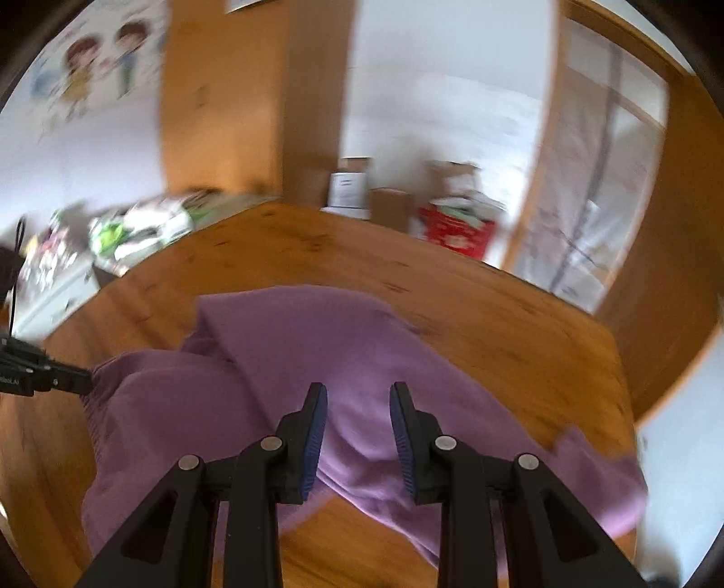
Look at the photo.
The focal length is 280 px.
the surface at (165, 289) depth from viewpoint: 30.6 cm
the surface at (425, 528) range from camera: 13.0 cm
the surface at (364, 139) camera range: 120.5 cm
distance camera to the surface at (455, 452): 6.9 cm
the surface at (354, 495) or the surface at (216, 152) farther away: the surface at (216, 152)
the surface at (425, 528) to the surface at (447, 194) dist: 120.0 cm
